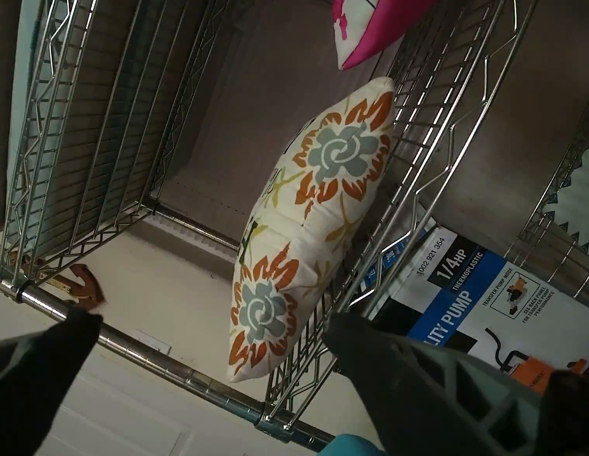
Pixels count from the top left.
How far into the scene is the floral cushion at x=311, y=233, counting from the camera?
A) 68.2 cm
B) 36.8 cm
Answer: B
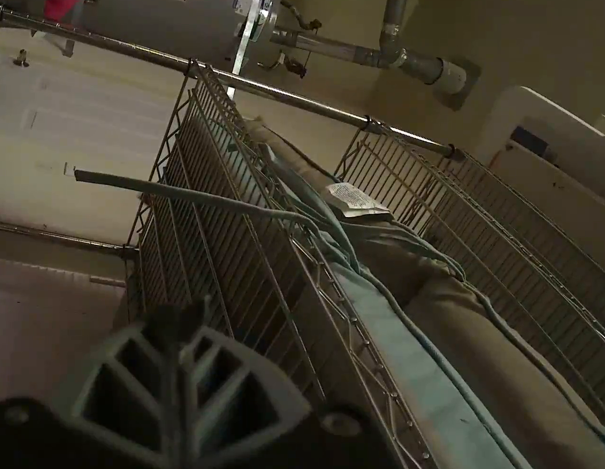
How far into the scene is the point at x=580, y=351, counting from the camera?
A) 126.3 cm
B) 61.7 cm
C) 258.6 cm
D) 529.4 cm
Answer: B
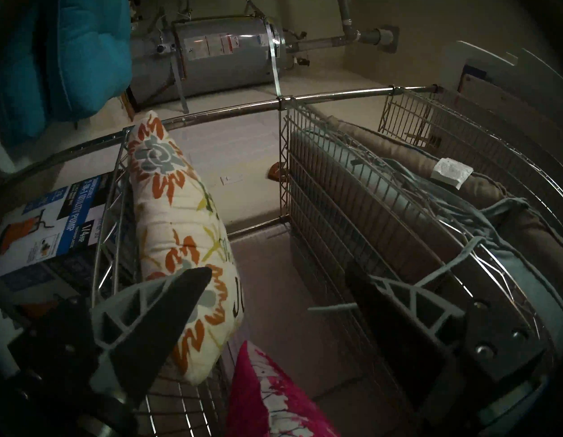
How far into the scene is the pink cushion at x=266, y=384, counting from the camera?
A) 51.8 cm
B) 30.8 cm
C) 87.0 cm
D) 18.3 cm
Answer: B
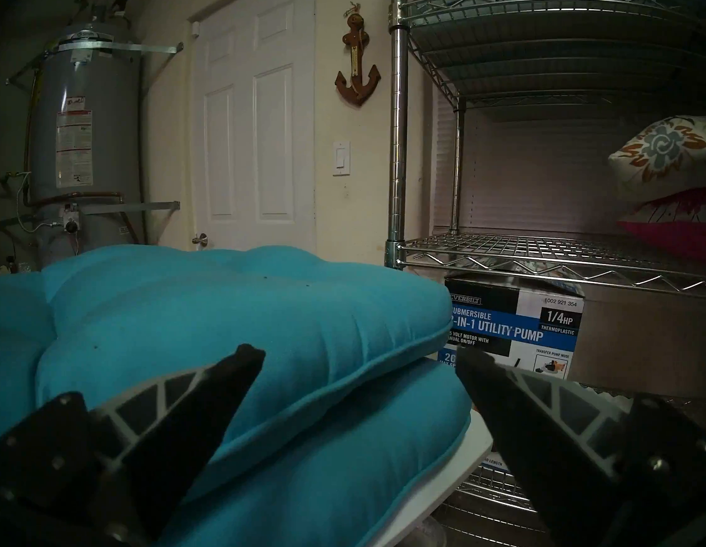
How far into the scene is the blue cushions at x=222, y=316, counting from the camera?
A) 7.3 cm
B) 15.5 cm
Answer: B
